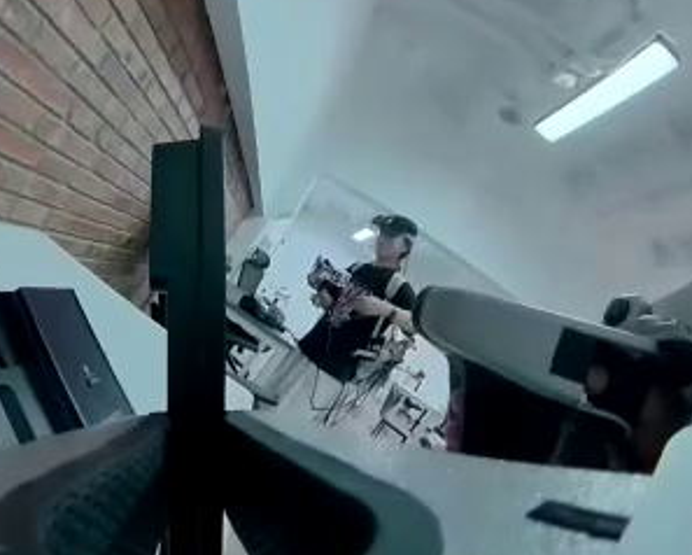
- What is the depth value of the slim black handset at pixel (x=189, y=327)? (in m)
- 0.092 m
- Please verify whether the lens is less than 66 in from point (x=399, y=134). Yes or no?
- no
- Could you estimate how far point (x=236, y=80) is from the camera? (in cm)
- 97.8 cm
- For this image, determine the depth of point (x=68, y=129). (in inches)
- 20.0 in
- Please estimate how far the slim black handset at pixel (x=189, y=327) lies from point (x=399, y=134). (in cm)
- 353.6 cm
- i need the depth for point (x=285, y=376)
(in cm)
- 182.7 cm
